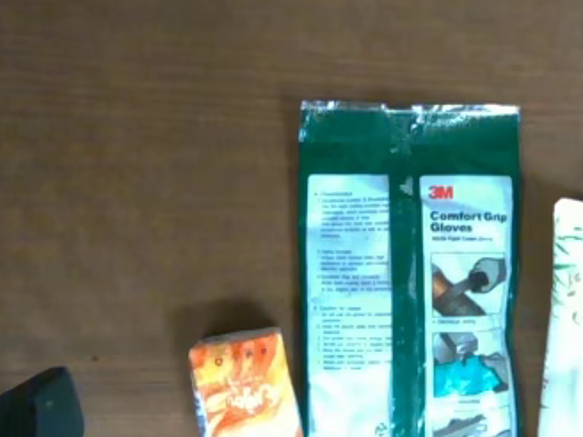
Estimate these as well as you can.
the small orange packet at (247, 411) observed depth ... 0.33 metres
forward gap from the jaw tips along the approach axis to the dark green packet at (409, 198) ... 0.25 metres
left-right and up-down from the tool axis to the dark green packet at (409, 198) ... Right by 0.02 metres, then down by 0.09 metres
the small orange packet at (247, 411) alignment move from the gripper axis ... Left by 0.07 metres, then down by 0.18 metres
